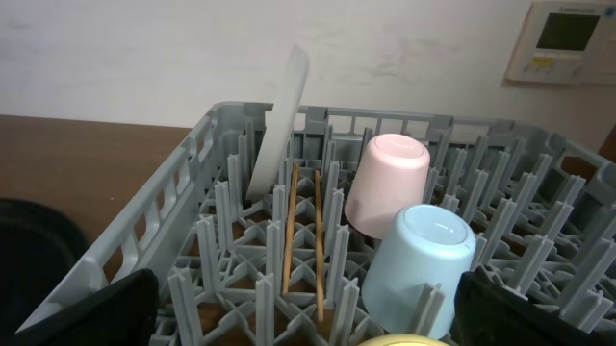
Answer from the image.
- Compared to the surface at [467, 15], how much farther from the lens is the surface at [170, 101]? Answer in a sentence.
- The depth gap between the surface at [467, 15] and the farther surface at [170, 101] is 8.5 cm.
